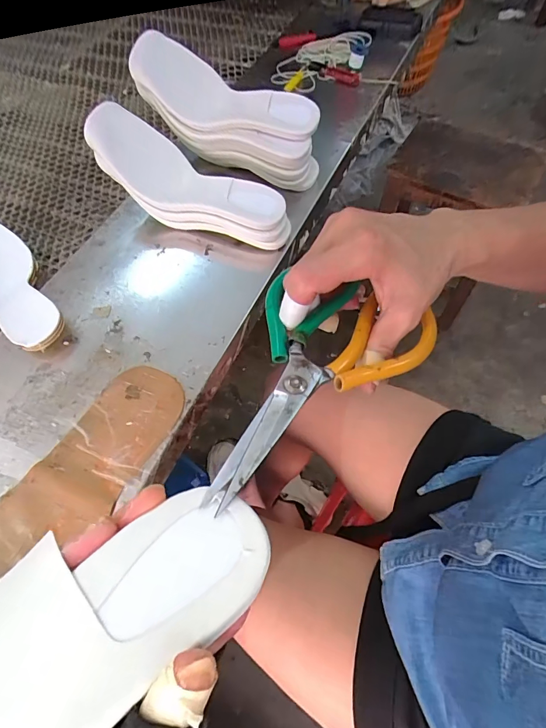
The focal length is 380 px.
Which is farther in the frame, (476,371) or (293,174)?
(476,371)

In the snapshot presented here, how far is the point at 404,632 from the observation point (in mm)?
333

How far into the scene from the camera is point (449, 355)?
3.789ft

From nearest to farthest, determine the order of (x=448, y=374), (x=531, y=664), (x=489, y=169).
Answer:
(x=531, y=664) < (x=489, y=169) < (x=448, y=374)

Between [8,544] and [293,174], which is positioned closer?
[8,544]

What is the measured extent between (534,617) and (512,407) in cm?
105.7

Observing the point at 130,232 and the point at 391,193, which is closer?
the point at 130,232

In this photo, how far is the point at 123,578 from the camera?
0.482 feet

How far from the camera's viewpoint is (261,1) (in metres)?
0.783

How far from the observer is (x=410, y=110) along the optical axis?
1562 mm

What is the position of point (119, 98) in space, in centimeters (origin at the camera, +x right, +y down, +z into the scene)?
(-26.1, -45.2, 65.3)

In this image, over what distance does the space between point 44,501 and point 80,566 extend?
0.714 ft

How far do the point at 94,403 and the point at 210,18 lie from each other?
0.817 meters

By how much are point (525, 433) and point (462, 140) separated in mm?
748

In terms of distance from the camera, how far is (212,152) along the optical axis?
0.472 meters

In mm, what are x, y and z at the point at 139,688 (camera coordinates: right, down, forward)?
(-42, 103, 122)

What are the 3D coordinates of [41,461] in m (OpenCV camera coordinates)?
(-0.205, 0.086, 0.339)

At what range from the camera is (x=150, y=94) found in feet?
1.489

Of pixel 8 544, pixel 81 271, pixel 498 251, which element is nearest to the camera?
pixel 498 251

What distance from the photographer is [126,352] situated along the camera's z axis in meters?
0.389

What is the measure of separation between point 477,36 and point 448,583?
6.579 feet

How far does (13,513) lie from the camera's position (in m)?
0.320

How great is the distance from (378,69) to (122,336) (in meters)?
0.625
